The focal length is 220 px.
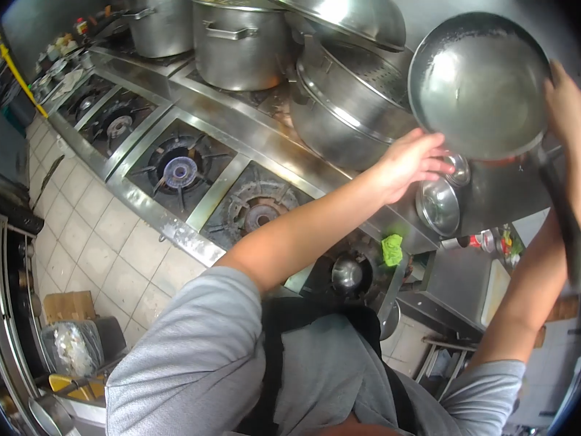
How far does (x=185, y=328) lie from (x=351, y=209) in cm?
23.1

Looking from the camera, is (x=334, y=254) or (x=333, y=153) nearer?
(x=333, y=153)

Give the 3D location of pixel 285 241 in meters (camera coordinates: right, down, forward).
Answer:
(-0.006, 0.029, 0.274)

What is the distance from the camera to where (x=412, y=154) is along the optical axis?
0.249m

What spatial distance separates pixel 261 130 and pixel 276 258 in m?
0.552

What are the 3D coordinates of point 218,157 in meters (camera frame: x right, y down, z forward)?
(-0.244, -0.207, 0.715)

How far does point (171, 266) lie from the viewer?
125.7 cm

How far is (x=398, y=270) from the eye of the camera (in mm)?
740

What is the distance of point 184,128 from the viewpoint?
71.6cm

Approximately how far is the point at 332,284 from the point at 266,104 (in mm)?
632

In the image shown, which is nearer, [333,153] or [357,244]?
[333,153]

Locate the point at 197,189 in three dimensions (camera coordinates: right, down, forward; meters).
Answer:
(-0.293, -0.092, 0.663)

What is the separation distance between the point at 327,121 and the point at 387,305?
65.5 centimetres

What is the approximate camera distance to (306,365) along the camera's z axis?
0.621 ft

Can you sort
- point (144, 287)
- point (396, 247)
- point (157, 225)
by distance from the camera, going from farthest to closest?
point (144, 287) > point (396, 247) > point (157, 225)

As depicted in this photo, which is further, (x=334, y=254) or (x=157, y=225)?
(x=334, y=254)

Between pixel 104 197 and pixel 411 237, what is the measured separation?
182.6cm

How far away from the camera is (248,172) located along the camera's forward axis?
72.7 cm

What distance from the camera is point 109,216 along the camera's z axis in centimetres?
116.3

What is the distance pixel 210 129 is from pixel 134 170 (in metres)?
0.321

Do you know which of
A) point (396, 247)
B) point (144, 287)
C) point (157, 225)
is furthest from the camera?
point (144, 287)

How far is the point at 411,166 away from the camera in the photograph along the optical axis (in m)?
0.257

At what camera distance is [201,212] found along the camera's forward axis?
65.1 cm
